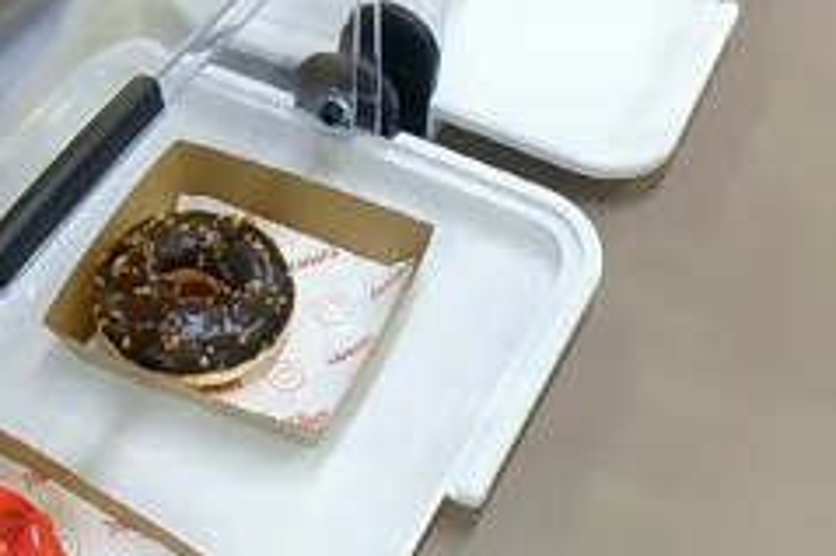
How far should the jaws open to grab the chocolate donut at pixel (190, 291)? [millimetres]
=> 88 mm
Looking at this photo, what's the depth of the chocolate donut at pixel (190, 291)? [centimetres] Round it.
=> 57 cm
